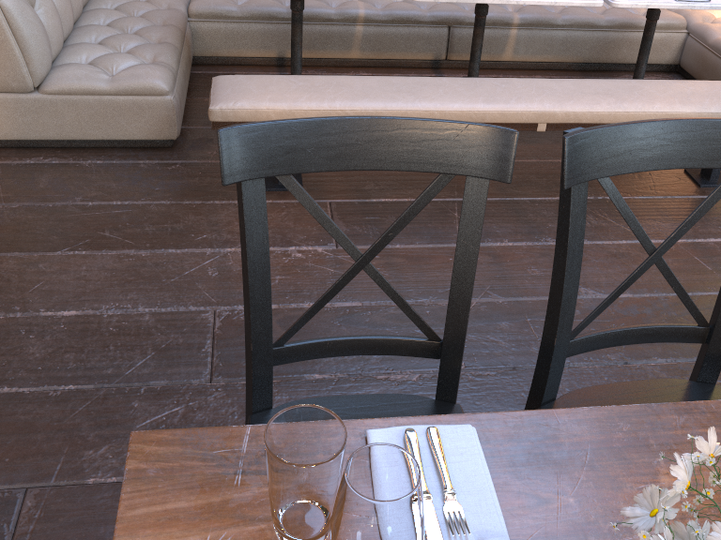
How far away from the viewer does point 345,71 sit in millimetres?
4225

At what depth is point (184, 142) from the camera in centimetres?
346

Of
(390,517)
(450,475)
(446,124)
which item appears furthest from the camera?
(446,124)

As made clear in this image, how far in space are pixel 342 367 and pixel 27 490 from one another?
33.0 inches

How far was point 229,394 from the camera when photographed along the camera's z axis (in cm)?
226

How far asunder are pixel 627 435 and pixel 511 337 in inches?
52.6

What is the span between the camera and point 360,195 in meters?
3.17

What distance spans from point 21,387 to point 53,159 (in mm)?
1307

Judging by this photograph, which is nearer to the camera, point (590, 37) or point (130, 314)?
point (130, 314)

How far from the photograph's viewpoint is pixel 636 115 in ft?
10.0

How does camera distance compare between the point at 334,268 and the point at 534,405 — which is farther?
the point at 334,268

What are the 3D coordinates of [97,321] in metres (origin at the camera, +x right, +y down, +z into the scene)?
(-0.77, 0.15, 2.48)

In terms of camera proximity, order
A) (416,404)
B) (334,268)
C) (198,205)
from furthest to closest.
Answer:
(198,205), (334,268), (416,404)

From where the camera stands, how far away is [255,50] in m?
4.14

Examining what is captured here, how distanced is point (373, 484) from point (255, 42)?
357cm

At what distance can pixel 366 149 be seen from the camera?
134 cm

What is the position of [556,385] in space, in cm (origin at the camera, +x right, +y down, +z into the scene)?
(38, 22, 161)

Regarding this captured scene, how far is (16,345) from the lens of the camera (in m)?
2.37

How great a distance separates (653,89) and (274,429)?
8.86ft

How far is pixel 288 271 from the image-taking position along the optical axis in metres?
2.73

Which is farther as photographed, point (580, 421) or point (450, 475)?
point (580, 421)

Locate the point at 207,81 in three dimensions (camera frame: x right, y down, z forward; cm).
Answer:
(-74, -92, 402)

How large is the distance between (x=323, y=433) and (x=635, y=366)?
1.67m
